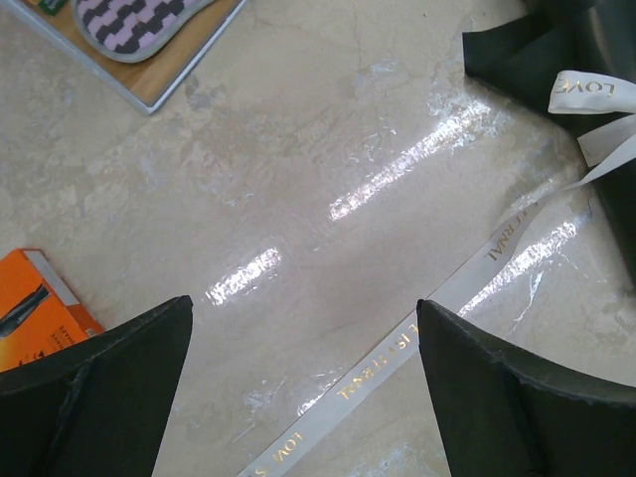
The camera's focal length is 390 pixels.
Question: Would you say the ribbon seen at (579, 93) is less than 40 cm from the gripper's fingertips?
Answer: Yep

